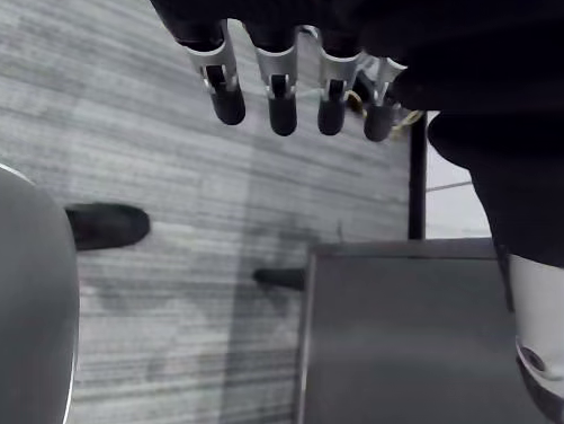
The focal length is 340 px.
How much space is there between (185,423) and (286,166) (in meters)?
0.49

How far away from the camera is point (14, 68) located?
522 mm

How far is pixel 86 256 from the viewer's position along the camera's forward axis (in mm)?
541

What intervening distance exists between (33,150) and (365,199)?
0.63 m

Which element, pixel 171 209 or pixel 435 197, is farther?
pixel 435 197

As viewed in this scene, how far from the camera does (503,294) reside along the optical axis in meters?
0.23

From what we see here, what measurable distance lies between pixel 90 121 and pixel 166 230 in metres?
0.21

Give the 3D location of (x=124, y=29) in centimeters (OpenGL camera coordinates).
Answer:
(-26.9, 31.3, -60.0)

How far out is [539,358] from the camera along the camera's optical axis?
0.07 meters

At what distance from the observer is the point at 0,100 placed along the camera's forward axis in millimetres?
511

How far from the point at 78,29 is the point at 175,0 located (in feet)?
2.06

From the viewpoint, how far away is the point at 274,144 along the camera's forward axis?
27.89 inches

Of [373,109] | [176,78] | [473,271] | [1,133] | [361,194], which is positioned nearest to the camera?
[373,109]

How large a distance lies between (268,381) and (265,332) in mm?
90

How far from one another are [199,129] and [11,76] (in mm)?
272

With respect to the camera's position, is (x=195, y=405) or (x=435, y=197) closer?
(x=195, y=405)

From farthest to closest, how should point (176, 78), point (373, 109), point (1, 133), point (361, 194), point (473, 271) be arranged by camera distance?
1. point (361, 194)
2. point (176, 78)
3. point (1, 133)
4. point (473, 271)
5. point (373, 109)

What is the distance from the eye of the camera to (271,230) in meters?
0.69

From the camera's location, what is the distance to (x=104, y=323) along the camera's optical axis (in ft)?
1.77

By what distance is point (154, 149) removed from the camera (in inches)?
23.68

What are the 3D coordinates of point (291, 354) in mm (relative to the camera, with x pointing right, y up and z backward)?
(19, -281, -683)

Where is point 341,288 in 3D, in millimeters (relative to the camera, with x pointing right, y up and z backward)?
(69, -87, -389)

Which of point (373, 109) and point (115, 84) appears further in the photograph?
point (115, 84)
